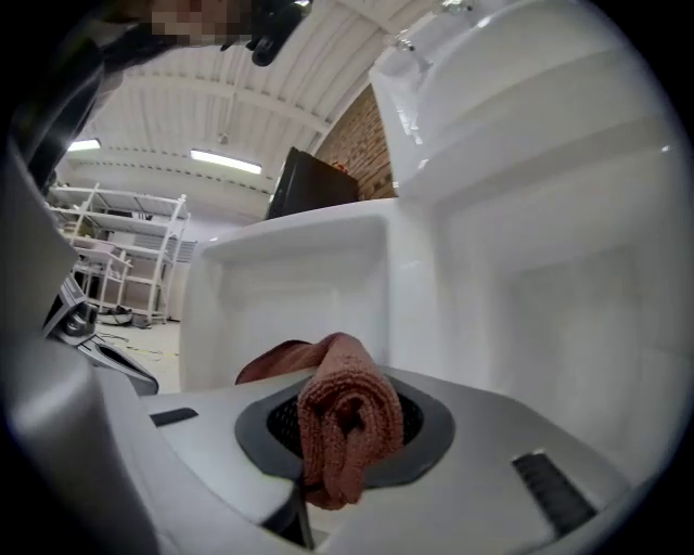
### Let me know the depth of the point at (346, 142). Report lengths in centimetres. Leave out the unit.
131.3

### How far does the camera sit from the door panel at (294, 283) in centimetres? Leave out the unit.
17.4

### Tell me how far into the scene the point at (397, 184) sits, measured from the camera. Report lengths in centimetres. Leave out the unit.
12.1

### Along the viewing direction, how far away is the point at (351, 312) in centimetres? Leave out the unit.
14.8

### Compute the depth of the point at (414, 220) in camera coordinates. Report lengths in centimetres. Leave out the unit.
11.9

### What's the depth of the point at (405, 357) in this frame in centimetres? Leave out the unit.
9.6

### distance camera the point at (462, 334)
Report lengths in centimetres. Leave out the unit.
9.2

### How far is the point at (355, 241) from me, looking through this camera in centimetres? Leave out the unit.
15.3

